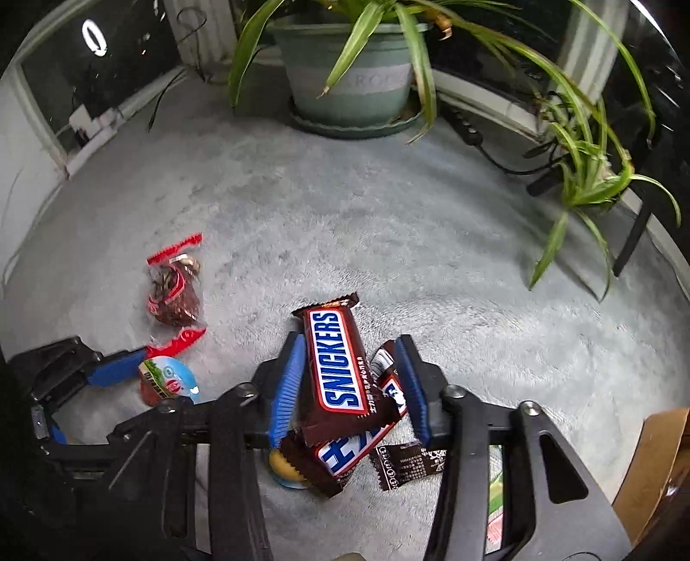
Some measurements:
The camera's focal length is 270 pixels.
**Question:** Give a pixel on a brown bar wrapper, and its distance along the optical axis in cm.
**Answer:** (336, 363), 11.2 cm

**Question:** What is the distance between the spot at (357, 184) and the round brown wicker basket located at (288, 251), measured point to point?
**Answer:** No round brown wicker basket in view, so I can't say.

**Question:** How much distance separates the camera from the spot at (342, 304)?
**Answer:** It's about 14.5 cm away.

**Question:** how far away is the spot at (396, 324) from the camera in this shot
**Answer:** Looks like 15.2 cm.

